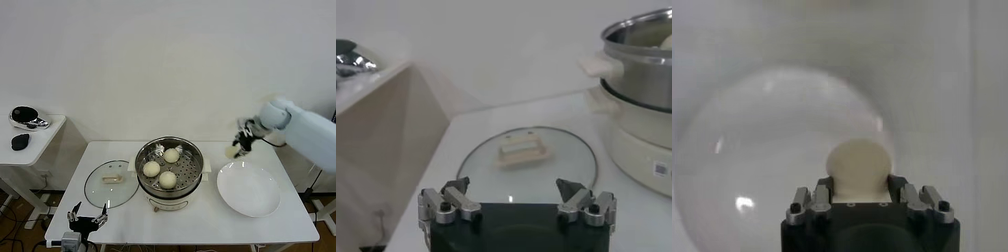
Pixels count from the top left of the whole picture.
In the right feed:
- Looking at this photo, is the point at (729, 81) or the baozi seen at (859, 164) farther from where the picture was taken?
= point at (729, 81)
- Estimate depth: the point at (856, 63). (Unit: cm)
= 38.0
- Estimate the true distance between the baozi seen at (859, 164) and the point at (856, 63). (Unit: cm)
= 21.2
